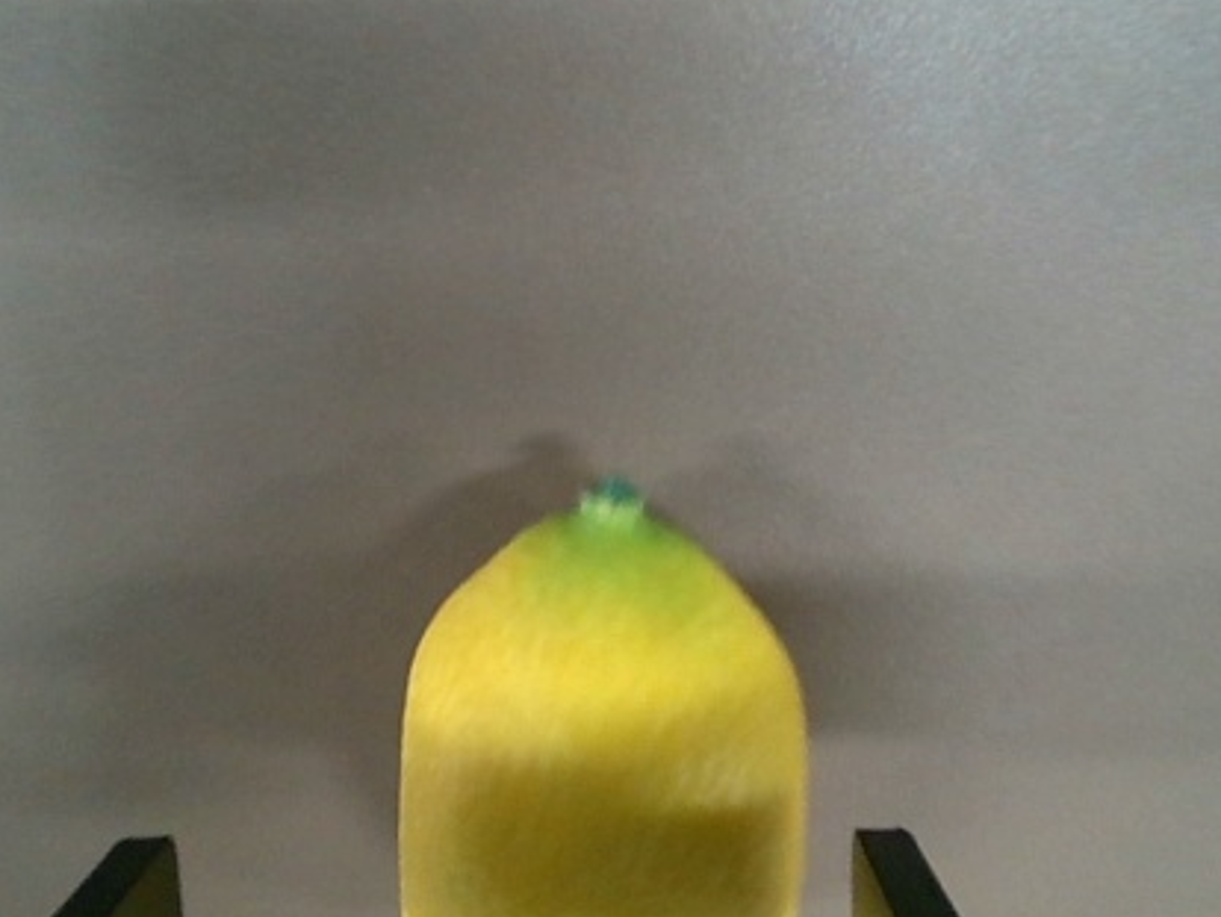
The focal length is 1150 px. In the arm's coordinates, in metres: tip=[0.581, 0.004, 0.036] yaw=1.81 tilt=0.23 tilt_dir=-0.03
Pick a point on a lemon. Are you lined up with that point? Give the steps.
Lemon: at (603, 812)
Spot straight below the gripper: (519, 847)
Offset right in the picture ≈ 0.013 m
Offset up in the picture ≈ 0.019 m
Picture right, in the arm's axes = (cos(yaw), sin(yaw)) = (cos(1.81), sin(1.81)) = (-0.237, 0.972)
Picture up, in the arm's axes = (-sin(yaw), cos(yaw)) = (-0.972, -0.237)
Move = offset right · picture right + offset up · picture up = 0.013 · (-0.237, 0.972) + 0.019 · (-0.972, -0.237) = (-0.022, 0.008) m
Goal = tip + move = (0.581, 0.004) + (-0.022, 0.008) = (0.559, 0.012) m
Distance to move = √((-0.022)² + 0.008²) = 0.023 m
Lined up (within 0.02 m)? 0.023 ≥ 0.02, so no
